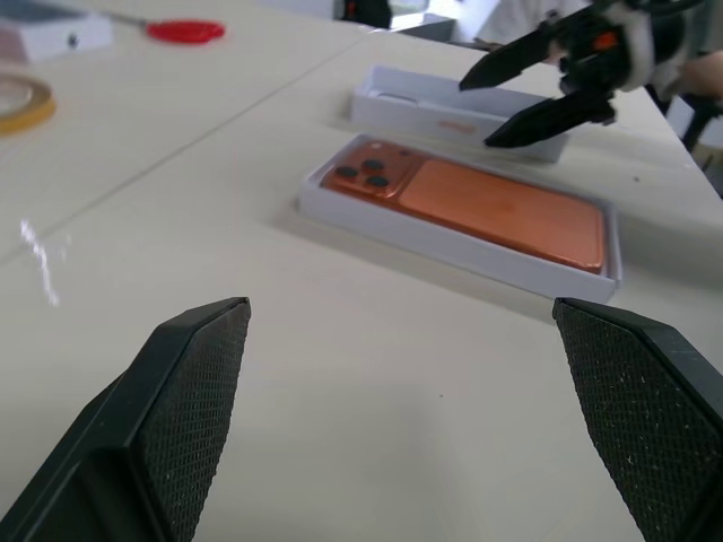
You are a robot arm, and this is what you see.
The real-world distance between the spot at pixel (x=220, y=138) and the spot at pixel (x=221, y=442) is approximately 28.9cm.
Checking the spot at pixel (x=628, y=483) against the spot at pixel (x=663, y=186), the one with less depth is the spot at pixel (x=628, y=483).
From the camera's viewpoint, the farther of the spot at pixel (x=653, y=165) and the spot at pixel (x=221, y=442) is the spot at pixel (x=653, y=165).
In this image, the depth of the spot at pixel (x=687, y=463) is roughly 6.1cm.
In the real scene, the spot at pixel (x=663, y=186) and the spot at pixel (x=628, y=483) are separated by 36.4cm, point to point.
Of the spot at pixel (x=450, y=272) and the spot at pixel (x=220, y=138), the one with the larger depth is the spot at pixel (x=220, y=138).
